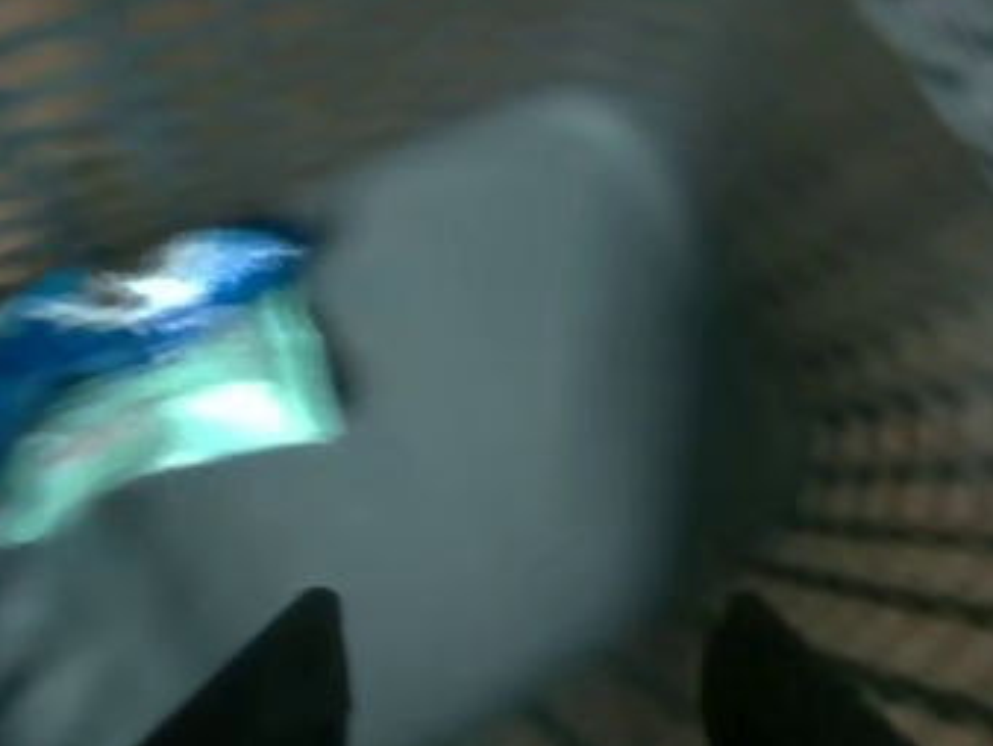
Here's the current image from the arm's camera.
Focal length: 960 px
Suppose the teal pack at (236, 400) gets nudged to the right in the picture; would it end up more centred?
Answer: yes
Scanning the picture right to left like Arabic text, which would you reach first, the blue pack at (86, 327) or the teal pack at (236, 400)?
Answer: the teal pack
In normalised coordinates running from -1 at the left edge to +1 at the right edge, is the blue pack at (86, 327)'s horizontal coordinate negative or positive?
Answer: negative
